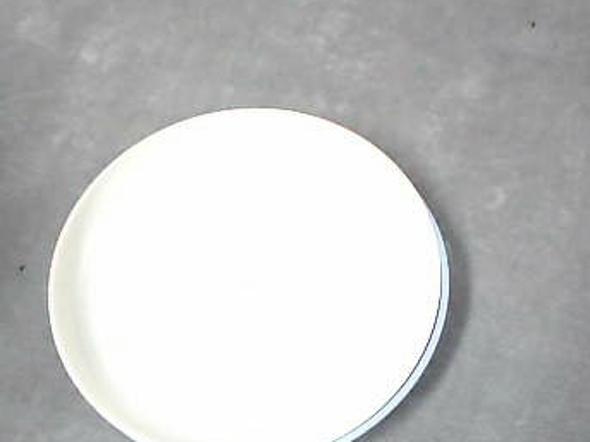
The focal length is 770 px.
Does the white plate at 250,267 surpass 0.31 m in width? no
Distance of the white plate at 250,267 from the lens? The camera is 43.2 cm from the white plate at 250,267.
